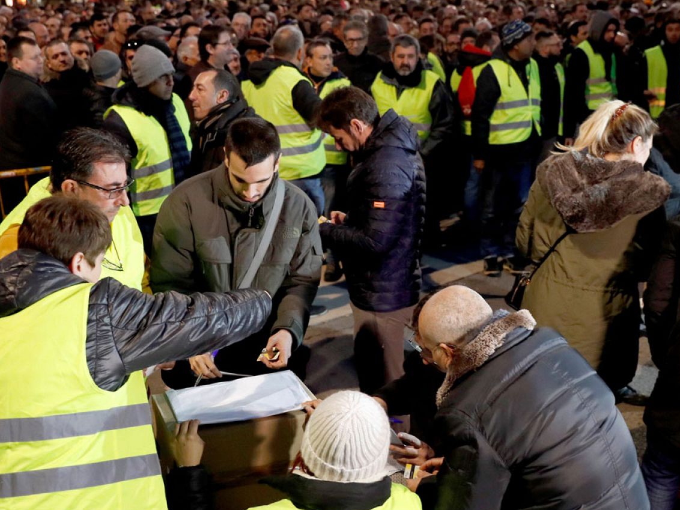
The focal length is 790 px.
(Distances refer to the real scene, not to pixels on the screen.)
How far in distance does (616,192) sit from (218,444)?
6.41 feet

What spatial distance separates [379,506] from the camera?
205cm

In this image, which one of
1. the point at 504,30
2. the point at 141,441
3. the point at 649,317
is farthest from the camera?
the point at 504,30

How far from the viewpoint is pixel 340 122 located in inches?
152

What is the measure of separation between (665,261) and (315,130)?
3560 millimetres

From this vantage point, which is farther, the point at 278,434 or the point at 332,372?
the point at 332,372

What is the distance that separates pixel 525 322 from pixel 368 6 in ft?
76.5

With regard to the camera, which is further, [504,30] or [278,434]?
[504,30]

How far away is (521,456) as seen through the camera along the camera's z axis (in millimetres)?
2279

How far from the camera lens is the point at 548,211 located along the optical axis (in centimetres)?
361

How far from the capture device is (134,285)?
3132mm

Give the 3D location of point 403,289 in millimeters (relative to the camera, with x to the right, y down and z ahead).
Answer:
(330, 181, 4106)

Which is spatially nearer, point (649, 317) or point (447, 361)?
point (447, 361)

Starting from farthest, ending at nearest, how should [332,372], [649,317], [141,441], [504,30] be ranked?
1. [504,30]
2. [332,372]
3. [649,317]
4. [141,441]

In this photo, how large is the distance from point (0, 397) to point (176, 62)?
701 cm

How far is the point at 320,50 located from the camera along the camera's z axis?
22.4ft

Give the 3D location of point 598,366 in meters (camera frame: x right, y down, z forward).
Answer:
(1.22, 0.52, 3.70)

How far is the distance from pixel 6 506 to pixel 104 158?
4.83 feet

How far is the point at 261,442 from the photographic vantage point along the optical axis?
2704mm

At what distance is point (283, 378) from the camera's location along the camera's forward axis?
3.07m

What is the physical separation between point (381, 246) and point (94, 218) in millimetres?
1817

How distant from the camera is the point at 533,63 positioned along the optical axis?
7.17m

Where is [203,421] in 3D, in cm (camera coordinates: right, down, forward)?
(-45, 55, 265)
